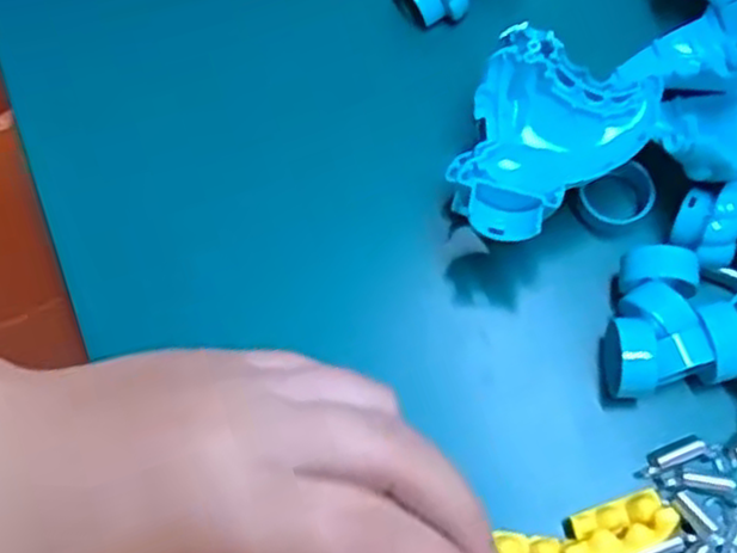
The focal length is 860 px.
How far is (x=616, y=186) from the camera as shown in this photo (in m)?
0.304

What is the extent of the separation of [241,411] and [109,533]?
0.041 metres

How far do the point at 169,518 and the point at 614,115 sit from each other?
0.616ft

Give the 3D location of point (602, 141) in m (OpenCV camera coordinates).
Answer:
(0.079, -0.045, 0.282)

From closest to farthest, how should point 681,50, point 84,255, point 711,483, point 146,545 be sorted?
point 146,545
point 711,483
point 681,50
point 84,255

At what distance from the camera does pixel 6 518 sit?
215mm

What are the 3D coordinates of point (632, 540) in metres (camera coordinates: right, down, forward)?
(0.081, 0.080, 0.261)

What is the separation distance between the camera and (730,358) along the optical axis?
0.857ft

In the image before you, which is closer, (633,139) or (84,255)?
(633,139)

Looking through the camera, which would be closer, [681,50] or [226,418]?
[226,418]

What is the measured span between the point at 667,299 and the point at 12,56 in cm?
38.7

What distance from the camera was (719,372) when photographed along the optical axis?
261mm

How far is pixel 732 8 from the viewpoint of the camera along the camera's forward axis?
1.016 feet

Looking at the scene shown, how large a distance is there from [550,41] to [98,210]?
35.6 centimetres

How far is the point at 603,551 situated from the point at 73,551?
150mm

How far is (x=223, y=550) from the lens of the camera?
204mm

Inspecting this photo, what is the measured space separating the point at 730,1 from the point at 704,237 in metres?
0.099

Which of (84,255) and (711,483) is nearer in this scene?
(711,483)

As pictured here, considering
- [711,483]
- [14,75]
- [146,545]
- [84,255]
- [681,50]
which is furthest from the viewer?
[84,255]

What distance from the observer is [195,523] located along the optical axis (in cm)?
20.3

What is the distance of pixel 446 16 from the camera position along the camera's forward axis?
1.070 ft

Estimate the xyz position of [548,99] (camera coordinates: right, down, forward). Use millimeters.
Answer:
(62, -60, 286)

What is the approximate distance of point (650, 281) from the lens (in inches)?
10.69
